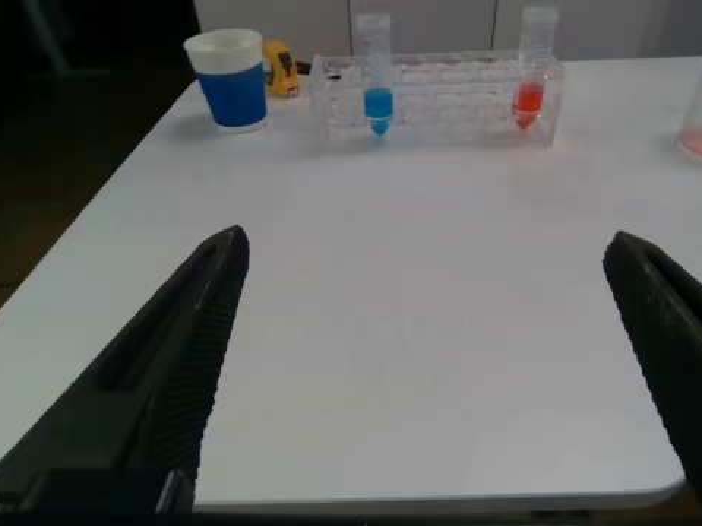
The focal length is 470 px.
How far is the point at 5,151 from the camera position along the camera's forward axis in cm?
230.6

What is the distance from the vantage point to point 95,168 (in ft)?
6.927

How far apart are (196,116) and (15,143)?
2.330 m

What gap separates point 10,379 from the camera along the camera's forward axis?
0.289 m

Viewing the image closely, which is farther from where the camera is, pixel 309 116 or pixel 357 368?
pixel 309 116

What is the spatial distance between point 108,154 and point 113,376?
8.002 feet

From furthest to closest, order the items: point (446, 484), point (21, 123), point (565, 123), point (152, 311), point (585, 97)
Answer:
point (21, 123), point (585, 97), point (565, 123), point (446, 484), point (152, 311)

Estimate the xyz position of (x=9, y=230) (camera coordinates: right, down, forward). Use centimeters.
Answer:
(-124.6, -12.1, 180.3)

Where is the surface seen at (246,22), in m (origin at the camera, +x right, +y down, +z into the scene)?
(-0.257, -0.597, 1.184)

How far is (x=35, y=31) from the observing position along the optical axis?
300.5 centimetres

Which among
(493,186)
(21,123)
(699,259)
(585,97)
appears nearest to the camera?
(699,259)

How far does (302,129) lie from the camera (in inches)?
20.57

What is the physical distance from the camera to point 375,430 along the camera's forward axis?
0.787ft

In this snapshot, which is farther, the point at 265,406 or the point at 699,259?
the point at 699,259

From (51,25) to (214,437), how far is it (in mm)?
3639

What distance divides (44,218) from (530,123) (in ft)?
6.303

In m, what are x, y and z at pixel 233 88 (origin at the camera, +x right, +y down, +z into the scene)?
(-0.120, -0.179, 0.491)

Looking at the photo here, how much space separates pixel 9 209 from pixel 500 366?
7.169ft

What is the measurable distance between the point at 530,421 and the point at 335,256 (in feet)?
0.576

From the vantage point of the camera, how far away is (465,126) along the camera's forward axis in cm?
46.1

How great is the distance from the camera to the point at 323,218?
38.9 centimetres

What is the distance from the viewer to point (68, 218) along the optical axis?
183.1 cm
